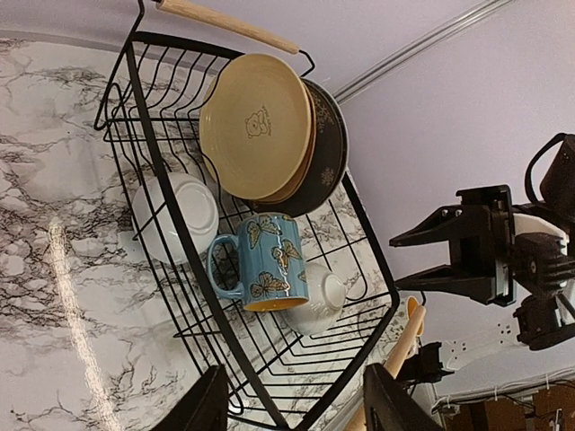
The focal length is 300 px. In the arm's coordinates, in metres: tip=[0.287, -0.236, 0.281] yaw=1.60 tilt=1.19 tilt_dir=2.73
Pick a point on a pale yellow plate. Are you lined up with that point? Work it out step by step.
Pale yellow plate: pixel (256, 116)
Where the gripper would land if lowered straight down: (109, 373)
Error right in the image ≈ 0.073 m
Error up in the image ≈ 0.333 m
Image right, in the arm's axes = (cos(yaw), sin(yaw)) = (cos(1.60), sin(1.60)) = (-0.029, 1.000)
Image up, in the arm's axes = (-sin(yaw), cos(yaw)) = (-1.000, -0.029)
Move = error right · image right + error up · image up = 0.073 · (-0.029, 1.000) + 0.333 · (-1.000, -0.029) = (-0.335, 0.063) m
New position = tip + move = (0.287, -0.236) + (-0.335, 0.063) = (-0.048, -0.173) m
Distance to move = √((-0.335)² + 0.063²) = 0.341 m
Lined up (within 0.02 m)? 0.341 ≥ 0.02, so no
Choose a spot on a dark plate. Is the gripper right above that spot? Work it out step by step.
Dark plate: pixel (328, 165)
Where the gripper would land if lowered straight down: (109, 373)
Error right in the image ≈ 0.168 m
Error up in the image ≈ 0.273 m
Image right, in the arm's axes = (cos(yaw), sin(yaw)) = (cos(1.60), sin(1.60)) = (-0.029, 1.000)
Image up, in the arm's axes = (-sin(yaw), cos(yaw)) = (-1.000, -0.029)
Move = error right · image right + error up · image up = 0.168 · (-0.029, 1.000) + 0.273 · (-1.000, -0.029) = (-0.278, 0.160) m
New position = tip + move = (0.287, -0.236) + (-0.278, 0.160) = (0.009, -0.076) m
Distance to move = √((-0.278)² + 0.160²) = 0.321 m
Lined up (within 0.02 m)? 0.321 ≥ 0.02, so no
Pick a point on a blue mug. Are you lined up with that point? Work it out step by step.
Blue mug: pixel (272, 285)
Where the gripper would land if lowered straight down: (109, 373)
Error right in the image ≈ 0.146 m
Error up in the image ≈ 0.123 m
Image right, in the arm's axes = (cos(yaw), sin(yaw)) = (cos(1.60), sin(1.60)) = (-0.029, 1.000)
Image up, in the arm's axes = (-sin(yaw), cos(yaw)) = (-1.000, -0.029)
Move = error right · image right + error up · image up = 0.146 · (-0.029, 1.000) + 0.123 · (-1.000, -0.029) = (-0.127, 0.142) m
New position = tip + move = (0.287, -0.236) + (-0.127, 0.142) = (0.160, -0.094) m
Distance to move = √((-0.127)² + 0.142²) = 0.191 m
Lined up (within 0.02 m)? 0.191 ≥ 0.02, so no
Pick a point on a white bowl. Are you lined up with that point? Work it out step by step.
White bowl: pixel (312, 318)
Where the gripper would land if lowered straight down: (109, 373)
Error right in the image ≈ 0.249 m
Error up in the image ≈ 0.107 m
Image right, in the arm's axes = (cos(yaw), sin(yaw)) = (cos(1.60), sin(1.60)) = (-0.029, 1.000)
Image up, in the arm's axes = (-sin(yaw), cos(yaw)) = (-1.000, -0.029)
Move = error right · image right + error up · image up = 0.249 · (-0.029, 1.000) + 0.107 · (-1.000, -0.029) = (-0.114, 0.246) m
New position = tip + move = (0.287, -0.236) + (-0.114, 0.246) = (0.173, 0.010) m
Distance to move = √((-0.114)² + 0.246²) = 0.271 m
Lined up (within 0.02 m)? 0.271 ≥ 0.02, so no
